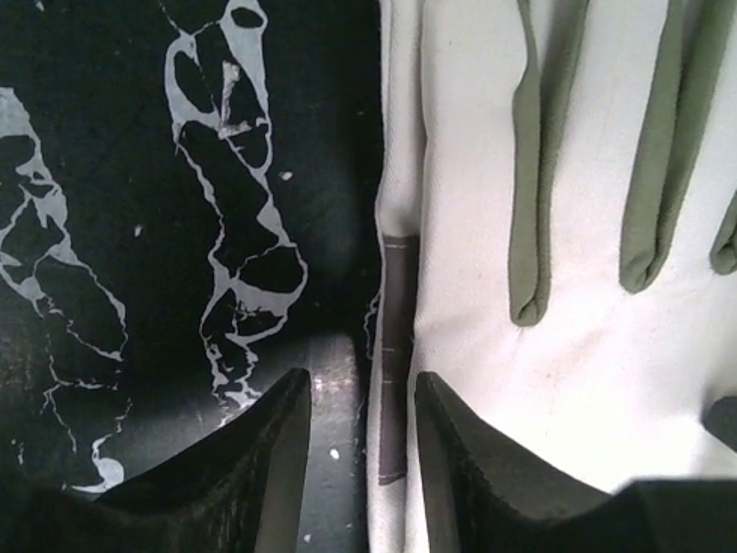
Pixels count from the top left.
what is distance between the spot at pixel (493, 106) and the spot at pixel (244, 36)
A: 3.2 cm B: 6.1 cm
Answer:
B
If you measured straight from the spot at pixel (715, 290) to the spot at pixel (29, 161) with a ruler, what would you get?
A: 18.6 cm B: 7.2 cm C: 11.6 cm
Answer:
A
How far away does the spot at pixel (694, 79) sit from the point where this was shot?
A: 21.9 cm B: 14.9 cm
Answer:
B
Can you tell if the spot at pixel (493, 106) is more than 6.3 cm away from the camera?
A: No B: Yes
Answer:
B
